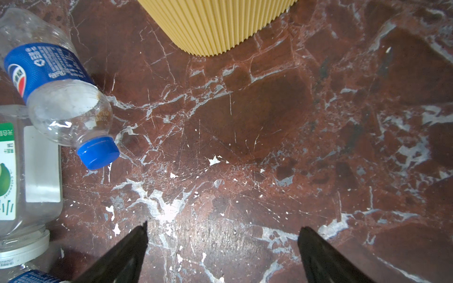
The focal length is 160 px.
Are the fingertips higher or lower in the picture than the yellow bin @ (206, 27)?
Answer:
The fingertips are lower in the picture.
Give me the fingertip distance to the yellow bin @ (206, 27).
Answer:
Close to 14.3 centimeters.
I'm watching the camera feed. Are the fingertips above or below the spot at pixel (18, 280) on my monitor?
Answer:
In the photo, the fingertips are above the spot at pixel (18, 280).
